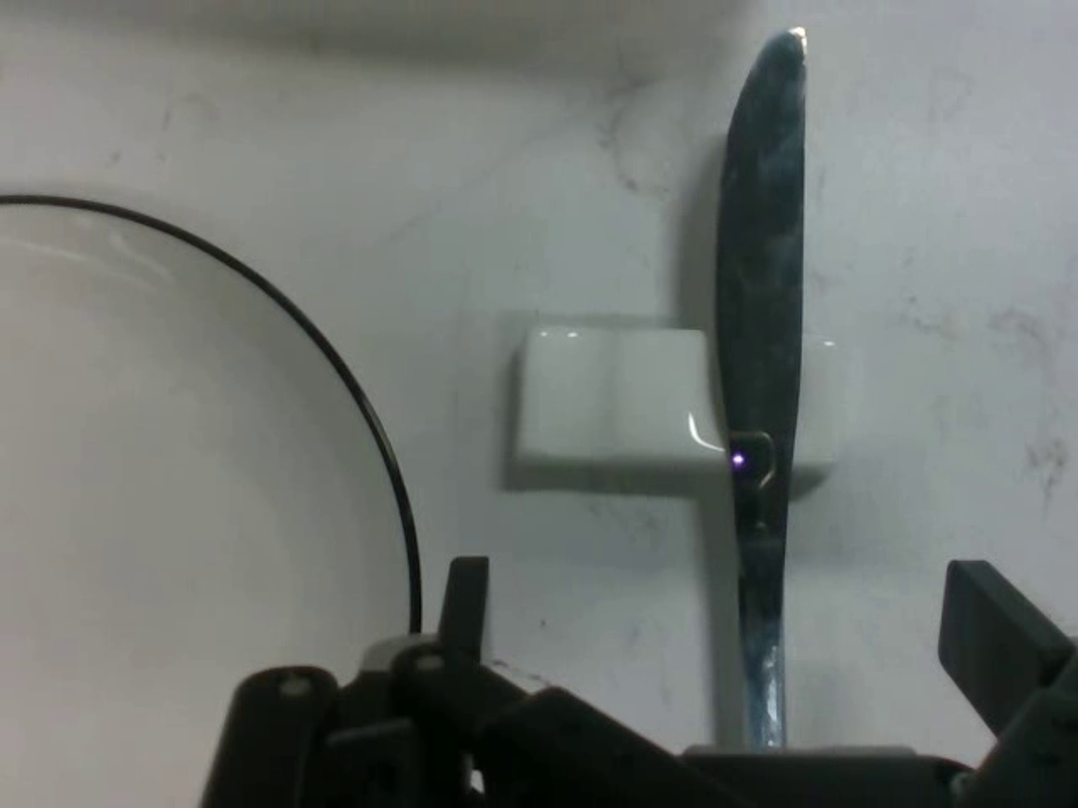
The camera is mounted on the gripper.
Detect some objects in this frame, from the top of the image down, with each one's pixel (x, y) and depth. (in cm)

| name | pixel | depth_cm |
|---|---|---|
| silver table knife | [760, 224] | 21.1 |
| white plate | [199, 495] | 22.5 |

